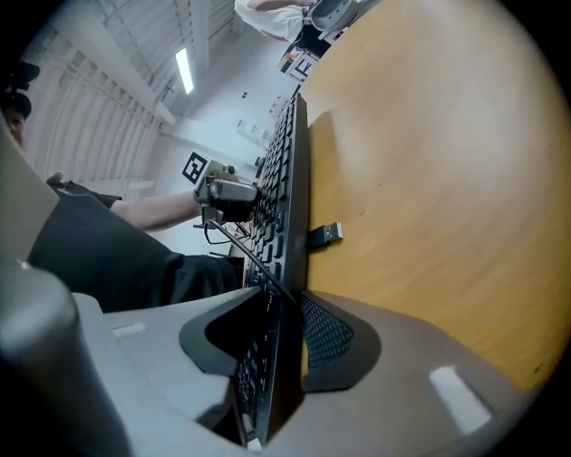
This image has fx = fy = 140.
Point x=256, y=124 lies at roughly 10.1 feet from the camera.
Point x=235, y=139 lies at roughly 10.0 feet from the camera.
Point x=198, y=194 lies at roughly 0.7 feet from the camera.
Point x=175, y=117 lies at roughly 7.2 feet from the camera.
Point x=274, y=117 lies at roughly 10.3 feet from the camera.
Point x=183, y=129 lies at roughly 7.9 feet from the camera.
